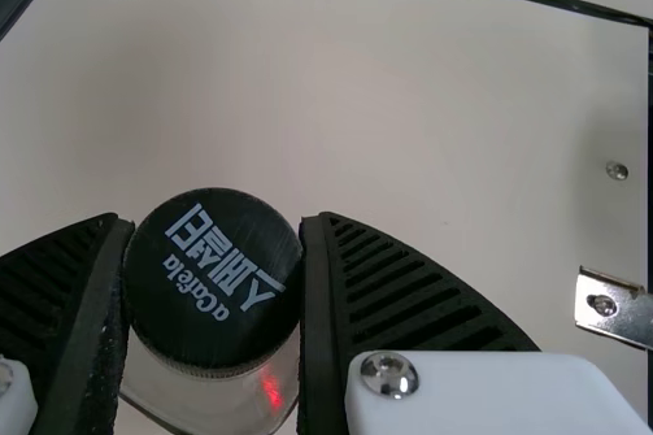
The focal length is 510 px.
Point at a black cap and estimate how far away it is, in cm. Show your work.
Pixel: (210, 262)
Endpoints: (212, 188), (212, 374)
Apparent size = 374 − 188 = 186 px
Actual size ≈ 3.9 cm
Depth = focal length × actual size / apparent size = 510 × 3.9 / 186 = 10.7 cm
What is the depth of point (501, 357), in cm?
7.1
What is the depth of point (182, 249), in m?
0.108
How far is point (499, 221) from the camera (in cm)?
31.4
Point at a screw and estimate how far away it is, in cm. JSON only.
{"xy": [390, 375], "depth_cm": 6.8}
